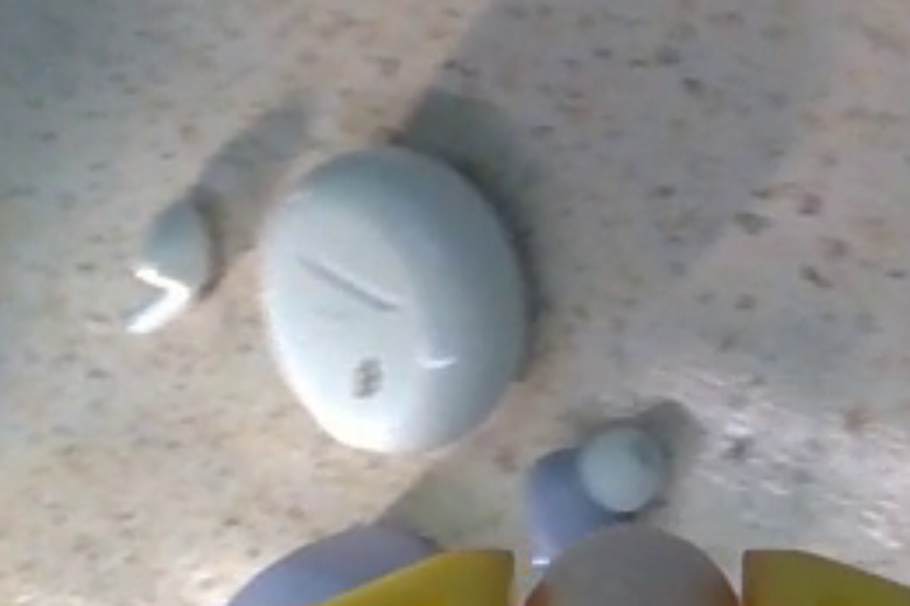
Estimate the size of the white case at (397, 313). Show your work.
Real size: about 4.8 cm
Endpoints: (365, 148), (425, 450)
Size in pixels = sqrt((425 - 365)^2 + (450 - 148)^2) = 308 px
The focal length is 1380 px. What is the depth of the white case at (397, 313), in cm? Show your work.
Distance from the camera = focal length * real size / size in pixels = 1380 * 4.8 / 308 = 21.5 cm
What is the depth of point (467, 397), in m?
0.212
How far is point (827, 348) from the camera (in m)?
0.190
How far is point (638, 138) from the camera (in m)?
0.204
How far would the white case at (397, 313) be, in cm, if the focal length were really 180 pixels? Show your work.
Distance from the camera = focal length * real size / size in pixels = 180 * 4.8 / 308 = 2.8 cm
